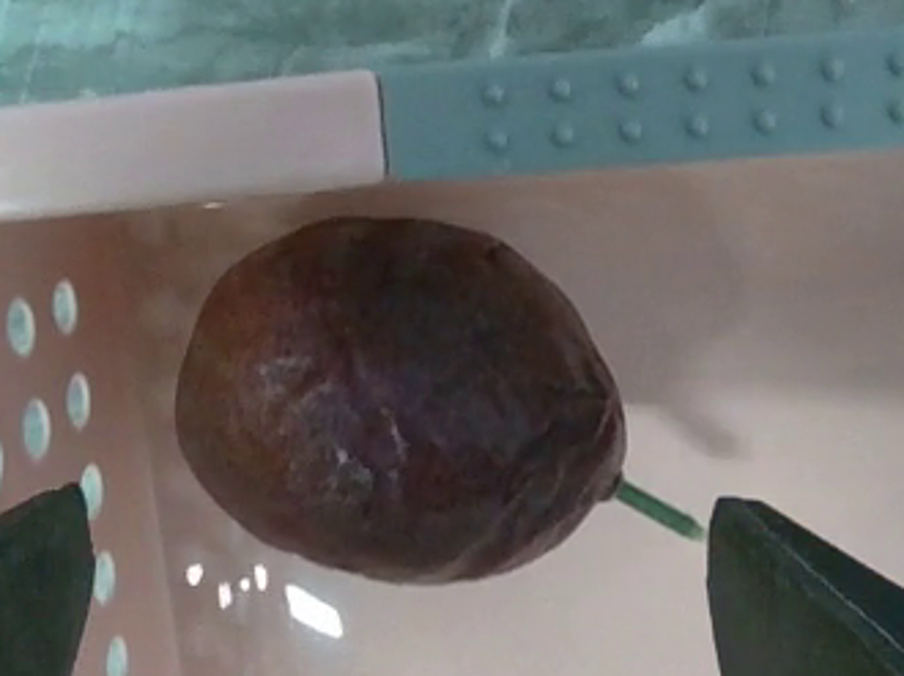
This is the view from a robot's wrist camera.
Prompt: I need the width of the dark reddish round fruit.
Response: 0.062 m

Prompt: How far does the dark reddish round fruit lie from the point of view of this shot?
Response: 0.154 m

